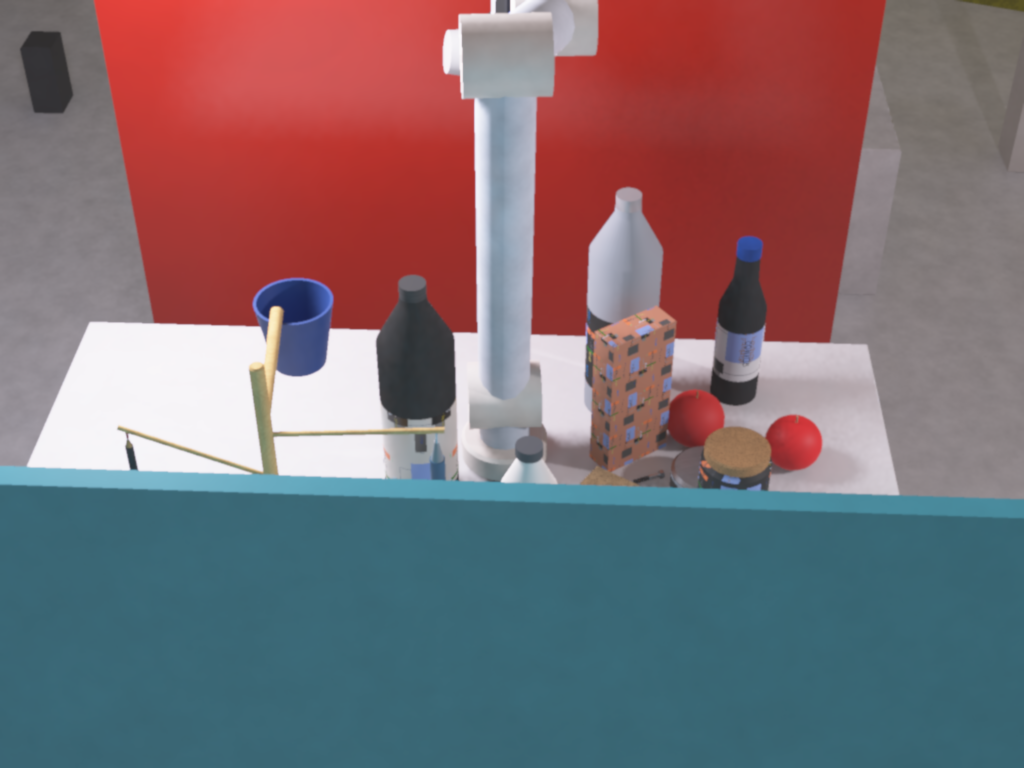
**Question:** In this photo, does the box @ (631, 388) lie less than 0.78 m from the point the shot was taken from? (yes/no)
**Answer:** no

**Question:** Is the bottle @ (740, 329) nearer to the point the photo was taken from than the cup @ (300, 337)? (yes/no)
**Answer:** no

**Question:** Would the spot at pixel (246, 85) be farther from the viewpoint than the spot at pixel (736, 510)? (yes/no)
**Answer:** yes

